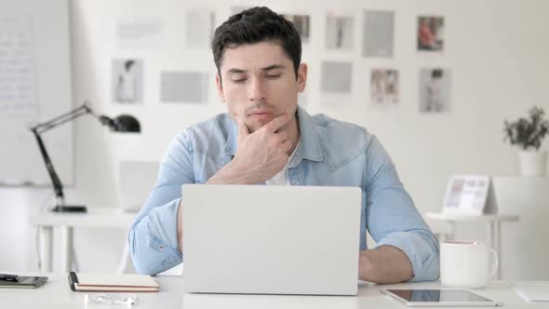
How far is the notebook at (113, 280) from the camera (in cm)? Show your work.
Opposite edges: (69, 281), (159, 285)
True size ~ 17.5 cm
Size in the image = sqrt((159 - 69)**2 + (285 - 281)**2) = 90 px
Focal length ~ 1300 px
Distance = focal length * true size / size in the image = 1300 * 17.5 / 90 = 252.8 cm
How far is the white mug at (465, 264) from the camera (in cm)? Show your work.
Opposite edges: (439, 262), (498, 262)
True size ~ 11.9 cm
Size in the image = 498 - 439 = 59 px
Distance = focal length * true size / size in the image = 1300 * 11.9 / 59 = 262.2 cm
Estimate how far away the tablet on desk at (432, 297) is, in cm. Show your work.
Opposite edges: (380, 290), (499, 304)
True size ~ 22.6 cm
Size in the image = sqrt((499 - 380)**2 + (304 - 290)**2) = 120 px
Distance = focal length * true size / size in the image = 1300 * 22.6 / 120 = 244.8 cm
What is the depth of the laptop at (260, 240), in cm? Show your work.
Opposite edges: (182, 238), (359, 241)
True size ~ 32.9 cm
Size in the image = sqrt((359 - 182)**2 + (241 - 238)**2) = 177 px
Distance = focal length * true size / size in the image = 1300 * 32.9 / 177 = 241.6 cm
